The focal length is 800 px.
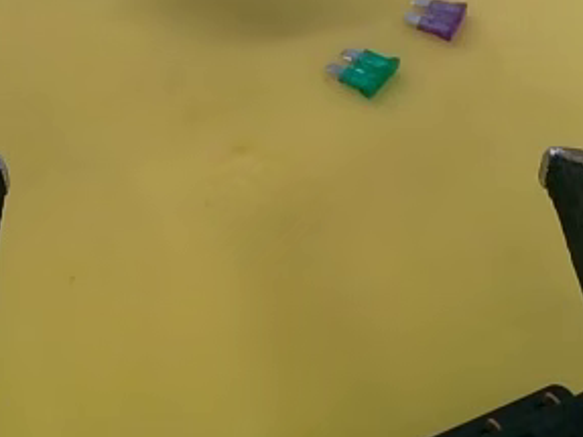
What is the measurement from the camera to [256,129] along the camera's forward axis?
0.243m

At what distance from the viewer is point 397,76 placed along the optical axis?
0.870ft

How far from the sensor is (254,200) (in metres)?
0.226

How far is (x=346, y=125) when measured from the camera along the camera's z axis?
0.248 metres

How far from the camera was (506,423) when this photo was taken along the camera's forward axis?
0.173 metres
